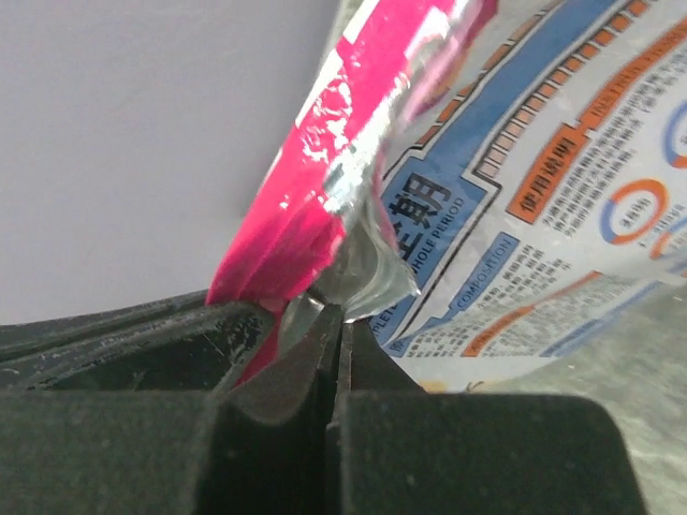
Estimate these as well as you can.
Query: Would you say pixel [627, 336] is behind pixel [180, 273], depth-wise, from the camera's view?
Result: nope
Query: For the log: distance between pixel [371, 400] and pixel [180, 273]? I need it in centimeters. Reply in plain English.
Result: They're about 59.5 cm apart.
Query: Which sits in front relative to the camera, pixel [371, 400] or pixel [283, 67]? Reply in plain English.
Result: pixel [371, 400]
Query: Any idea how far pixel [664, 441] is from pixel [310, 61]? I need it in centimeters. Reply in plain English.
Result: 47.8 cm or so.
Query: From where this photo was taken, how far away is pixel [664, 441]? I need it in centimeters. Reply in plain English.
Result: I'd estimate 31.0 cm.
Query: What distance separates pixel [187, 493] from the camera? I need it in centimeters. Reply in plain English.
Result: It's about 3.0 cm away.
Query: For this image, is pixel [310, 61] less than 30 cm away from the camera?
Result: nope
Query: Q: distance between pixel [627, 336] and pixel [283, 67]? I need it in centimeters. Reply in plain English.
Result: The distance is about 41.4 cm.
